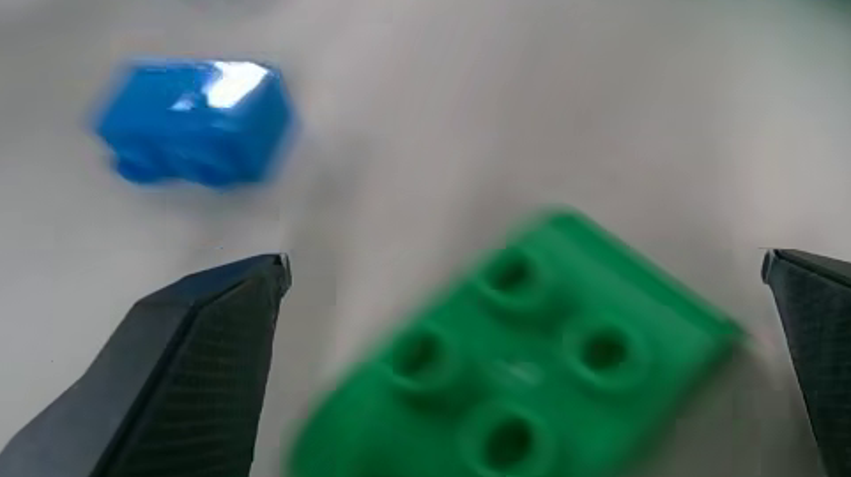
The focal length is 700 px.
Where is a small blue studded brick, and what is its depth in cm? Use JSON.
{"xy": [184, 119], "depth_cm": 12.8}
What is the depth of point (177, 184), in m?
0.14
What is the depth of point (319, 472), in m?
0.09
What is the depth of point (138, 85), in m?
0.14
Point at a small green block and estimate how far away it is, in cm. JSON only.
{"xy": [476, 433], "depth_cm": 8.6}
